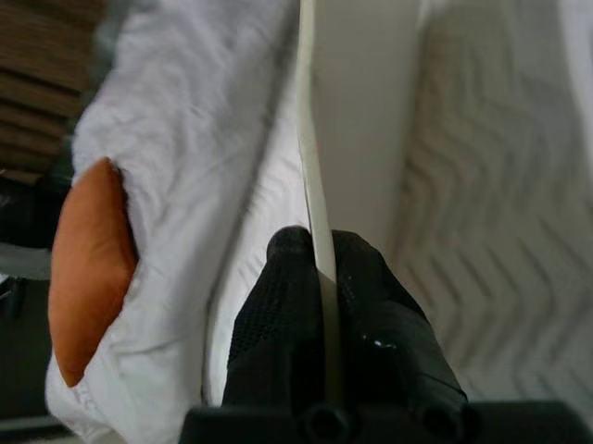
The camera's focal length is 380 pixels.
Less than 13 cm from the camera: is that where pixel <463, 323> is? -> No.
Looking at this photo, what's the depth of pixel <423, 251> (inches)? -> 8.6 in.
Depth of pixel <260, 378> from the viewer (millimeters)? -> 64 mm.
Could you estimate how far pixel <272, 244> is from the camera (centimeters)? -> 8.5 cm.
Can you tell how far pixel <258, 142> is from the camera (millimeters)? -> 377 mm.
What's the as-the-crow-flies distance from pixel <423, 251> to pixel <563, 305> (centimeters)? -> 7.4 cm.
